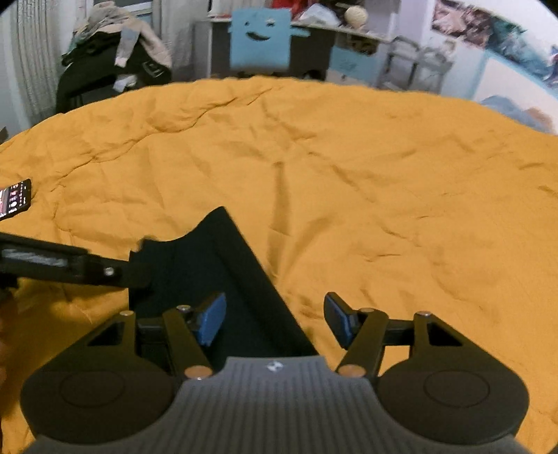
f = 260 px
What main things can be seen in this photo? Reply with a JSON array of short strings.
["bed with a cover", "dark piece of clothing", "robot gripper", "chair", "desk", "pile of clothes"]
Work out which of point x=285, y=108 and point x=333, y=209 is closer to the camera.
point x=333, y=209
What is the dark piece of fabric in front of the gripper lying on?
On the yellow bed cover
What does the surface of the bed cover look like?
It is a plain yellow-orange fabric with soft wrinkles and folds.
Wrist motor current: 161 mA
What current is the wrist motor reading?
The wrist motor current reads 161 mA.
Is the distance from the camera to the point at x=260, y=37 greater than the distance to the bedspread at x=349, y=175?
yes
